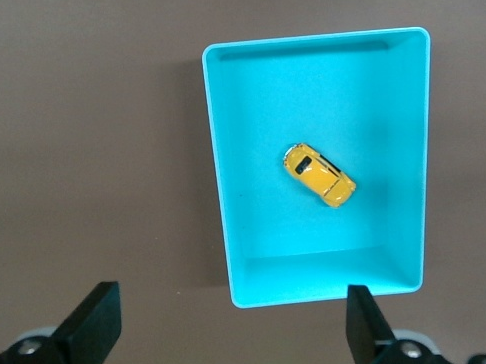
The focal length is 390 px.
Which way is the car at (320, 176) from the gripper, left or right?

right

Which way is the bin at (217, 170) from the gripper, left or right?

left

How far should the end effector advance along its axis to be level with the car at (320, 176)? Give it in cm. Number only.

34.5

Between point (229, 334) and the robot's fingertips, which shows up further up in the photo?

the robot's fingertips

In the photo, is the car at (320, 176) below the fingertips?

no

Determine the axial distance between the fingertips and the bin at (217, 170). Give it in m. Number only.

0.273

